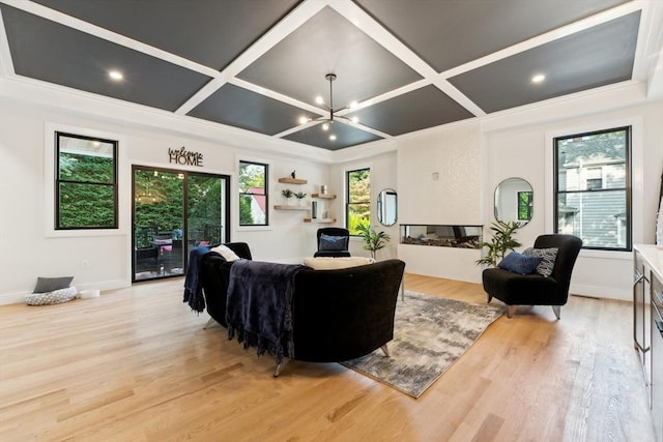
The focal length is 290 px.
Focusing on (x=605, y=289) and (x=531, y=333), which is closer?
(x=531, y=333)

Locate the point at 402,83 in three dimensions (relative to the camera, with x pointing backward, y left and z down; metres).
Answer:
(-3.71, -0.91, -1.76)

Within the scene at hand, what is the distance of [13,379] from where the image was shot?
6.84 feet

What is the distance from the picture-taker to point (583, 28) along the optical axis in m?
2.64

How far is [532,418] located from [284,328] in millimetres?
1585

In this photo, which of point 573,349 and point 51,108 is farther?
point 51,108

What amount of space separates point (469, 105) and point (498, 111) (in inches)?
26.0

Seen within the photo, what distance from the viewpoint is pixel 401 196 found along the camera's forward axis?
20.2 feet

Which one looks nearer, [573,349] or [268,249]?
[573,349]

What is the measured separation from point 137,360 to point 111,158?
3714 millimetres

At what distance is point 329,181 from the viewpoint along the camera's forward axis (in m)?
7.93

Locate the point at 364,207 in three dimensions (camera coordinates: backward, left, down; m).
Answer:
(-7.27, -0.82, -0.34)

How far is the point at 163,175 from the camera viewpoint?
5.20 m

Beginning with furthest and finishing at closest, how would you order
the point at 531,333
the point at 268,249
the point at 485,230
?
the point at 268,249 > the point at 485,230 > the point at 531,333

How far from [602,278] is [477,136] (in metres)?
2.82

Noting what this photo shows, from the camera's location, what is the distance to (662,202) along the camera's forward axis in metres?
3.56

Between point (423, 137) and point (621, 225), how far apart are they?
329 centimetres

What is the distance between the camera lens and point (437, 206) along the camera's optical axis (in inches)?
220

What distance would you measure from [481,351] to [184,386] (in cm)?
237

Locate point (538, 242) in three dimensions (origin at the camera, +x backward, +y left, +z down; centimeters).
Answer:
(-380, -271, 29)

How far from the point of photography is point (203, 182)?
5715 mm

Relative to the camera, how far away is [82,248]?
14.4ft

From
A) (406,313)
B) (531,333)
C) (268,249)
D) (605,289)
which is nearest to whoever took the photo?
(531,333)
